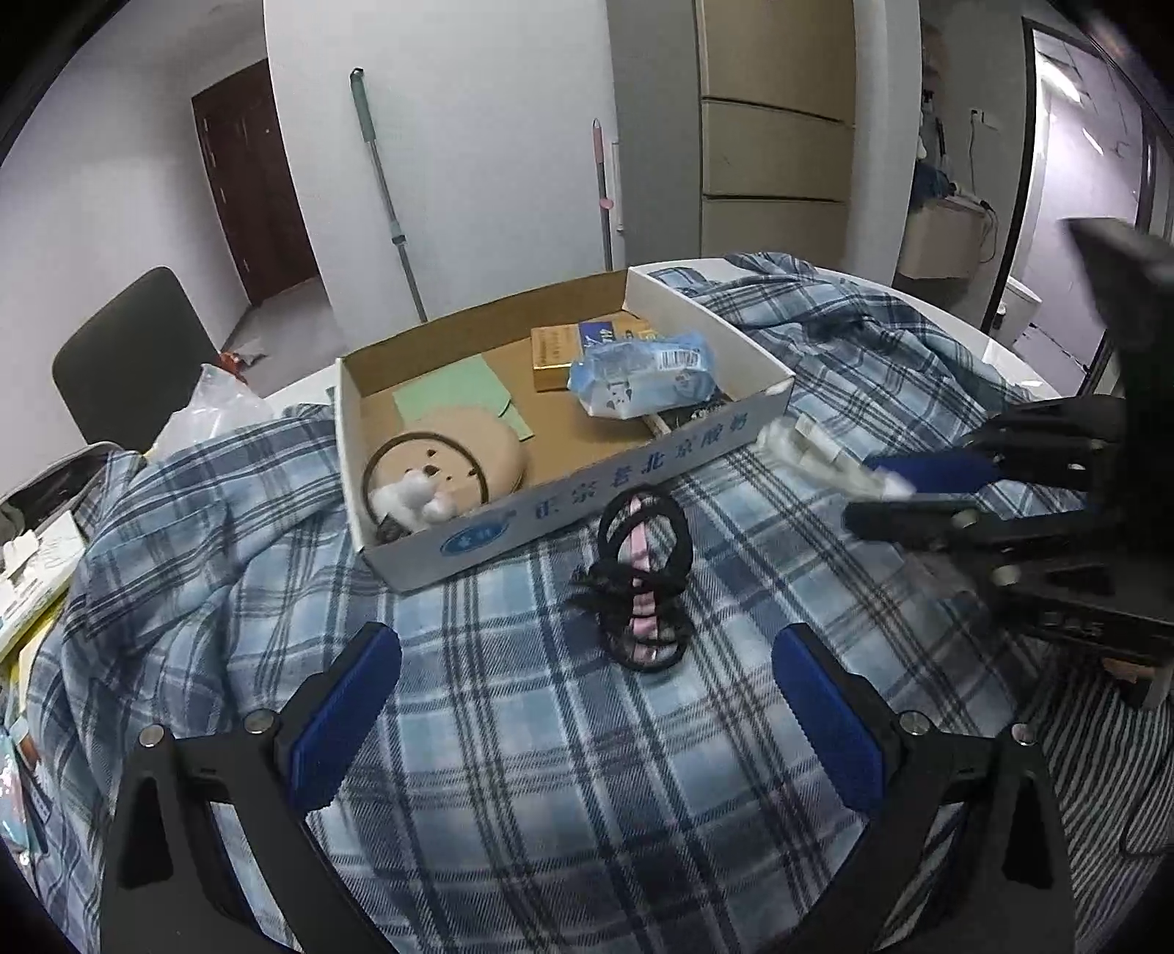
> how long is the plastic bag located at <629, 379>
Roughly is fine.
8 centimetres.
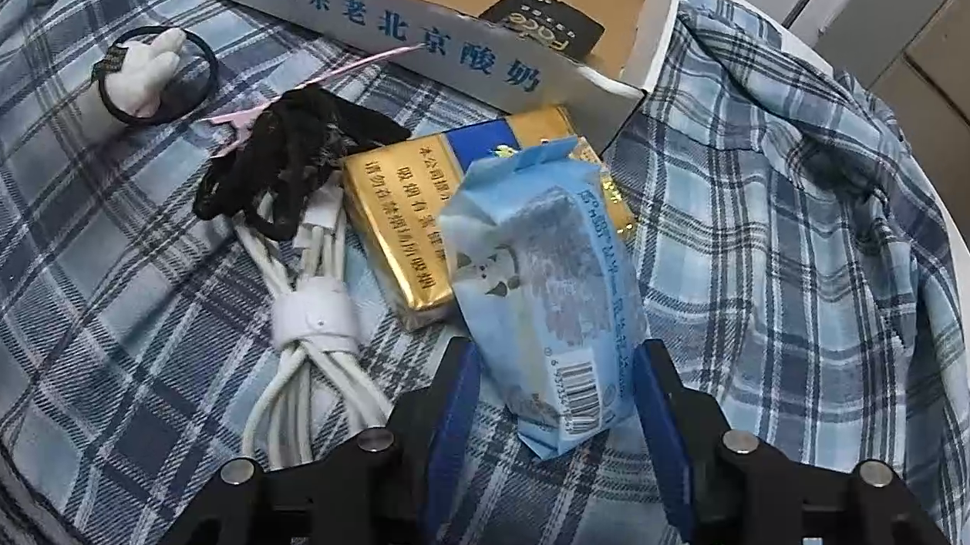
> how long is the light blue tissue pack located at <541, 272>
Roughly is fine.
7 centimetres.
